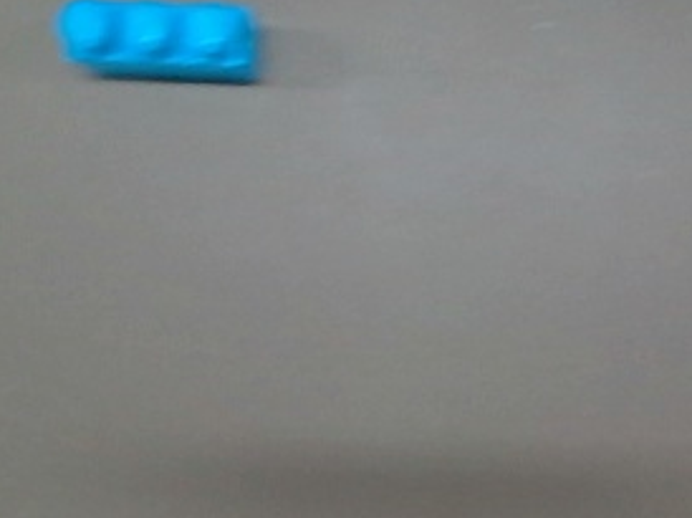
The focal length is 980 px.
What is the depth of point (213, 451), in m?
0.56
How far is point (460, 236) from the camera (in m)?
0.55
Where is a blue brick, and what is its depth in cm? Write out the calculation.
Location: (127, 39)
Opposite edges: (58, 35), (255, 44)
Size in the image = √((255 − 58)² + (44 − 35)²) = 197 px
True size ≈ 10.0 cm
Depth = focal length × true size ÷ size in the image = 980 × 10.0 ÷ 197 = 49.7 cm
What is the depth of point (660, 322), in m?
0.55
